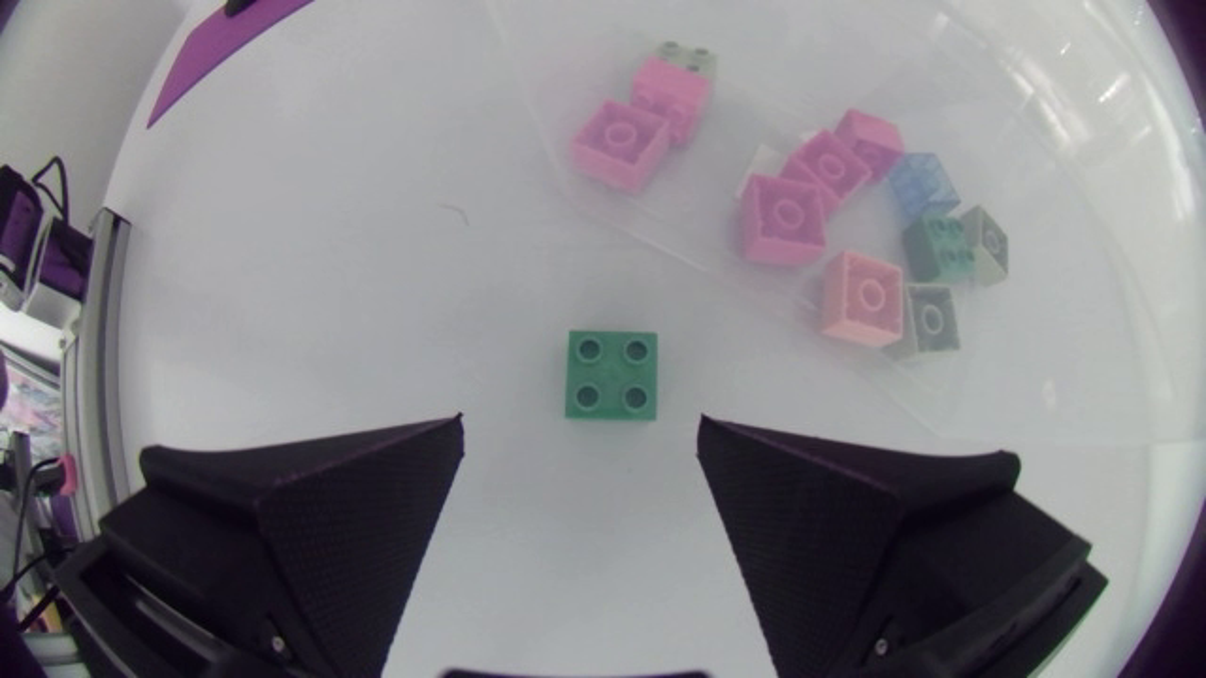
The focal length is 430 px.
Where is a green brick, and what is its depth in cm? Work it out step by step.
Position in the image: (613, 356)
Edge pixels: (568, 374), (656, 374)
Apparent span = 656 - 568 = 88 px
Physical span ~ 3.0 cm
Distance from the camera = focal length * physical span / apparent span = 430 * 3.0 / 88 = 14.7 cm
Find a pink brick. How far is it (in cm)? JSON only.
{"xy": [863, 281], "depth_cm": 14.8}
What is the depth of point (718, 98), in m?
0.202
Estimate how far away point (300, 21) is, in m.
0.262
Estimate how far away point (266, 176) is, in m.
0.205
